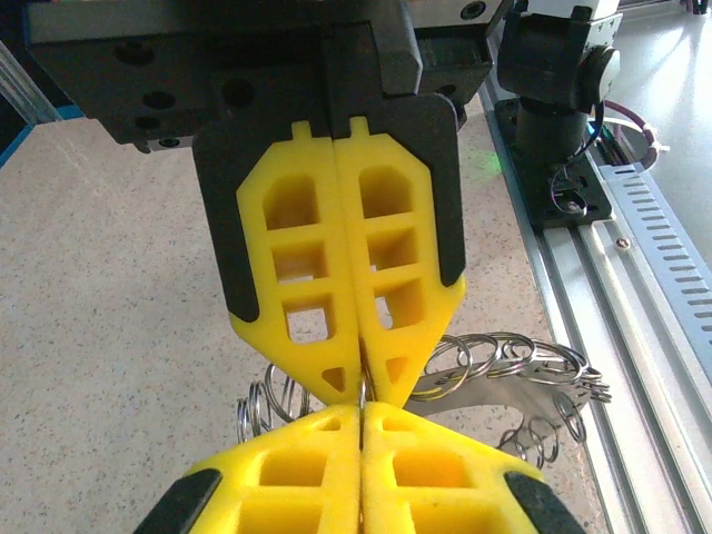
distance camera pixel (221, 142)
81 mm
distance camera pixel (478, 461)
66 mm
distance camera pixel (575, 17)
310 mm
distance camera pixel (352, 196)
86 mm
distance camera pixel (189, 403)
348 mm
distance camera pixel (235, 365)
362 mm
